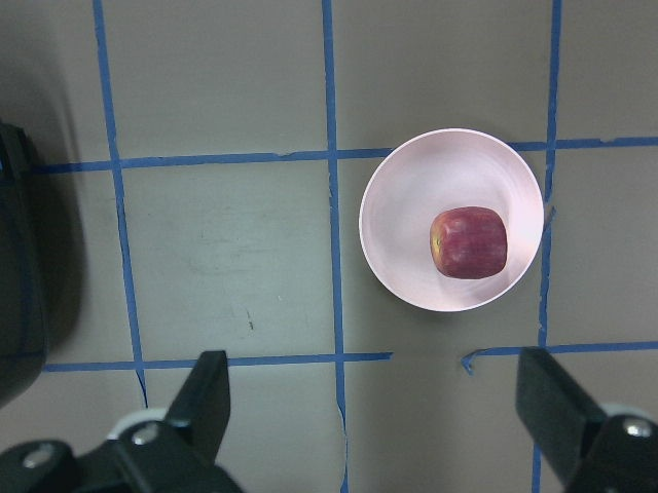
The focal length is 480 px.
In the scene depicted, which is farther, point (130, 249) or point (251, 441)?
point (251, 441)

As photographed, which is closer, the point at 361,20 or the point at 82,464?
the point at 82,464

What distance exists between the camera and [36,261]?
0.500 metres

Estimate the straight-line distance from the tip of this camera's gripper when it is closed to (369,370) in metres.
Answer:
0.423

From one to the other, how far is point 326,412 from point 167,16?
1.556 feet

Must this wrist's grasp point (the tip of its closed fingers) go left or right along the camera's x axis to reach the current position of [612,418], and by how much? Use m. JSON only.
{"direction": "right", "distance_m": 0.051}

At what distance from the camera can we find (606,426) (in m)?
0.103

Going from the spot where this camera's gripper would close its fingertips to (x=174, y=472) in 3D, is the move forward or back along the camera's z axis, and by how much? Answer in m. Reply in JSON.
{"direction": "back", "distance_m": 0.076}

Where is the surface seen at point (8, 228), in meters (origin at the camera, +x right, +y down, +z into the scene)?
(-0.318, -0.016, 0.463)

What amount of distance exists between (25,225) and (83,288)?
0.316 feet

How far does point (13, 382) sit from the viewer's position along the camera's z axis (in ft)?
1.558

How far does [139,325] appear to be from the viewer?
0.557m

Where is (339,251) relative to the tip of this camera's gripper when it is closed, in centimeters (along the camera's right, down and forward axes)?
(-0.9, -3.1, 38.3)

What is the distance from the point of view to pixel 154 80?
50.9 centimetres

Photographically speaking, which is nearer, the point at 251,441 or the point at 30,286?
the point at 30,286

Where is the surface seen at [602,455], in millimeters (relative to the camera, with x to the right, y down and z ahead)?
(50, 40, 90)

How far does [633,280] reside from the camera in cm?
54.8

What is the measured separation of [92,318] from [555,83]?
0.578 meters

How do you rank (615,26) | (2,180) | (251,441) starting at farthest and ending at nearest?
(251,441) → (615,26) → (2,180)

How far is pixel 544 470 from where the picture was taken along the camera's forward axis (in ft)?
1.938

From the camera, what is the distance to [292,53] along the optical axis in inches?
19.88

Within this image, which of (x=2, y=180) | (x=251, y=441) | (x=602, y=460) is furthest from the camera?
(x=251, y=441)

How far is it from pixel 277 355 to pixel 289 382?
3.6 cm

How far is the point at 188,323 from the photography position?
0.556 metres

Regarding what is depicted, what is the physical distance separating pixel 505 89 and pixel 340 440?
44.4 centimetres

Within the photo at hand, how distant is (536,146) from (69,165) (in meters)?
0.509

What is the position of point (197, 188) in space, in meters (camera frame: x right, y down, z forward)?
(-0.153, -0.062, 0.529)
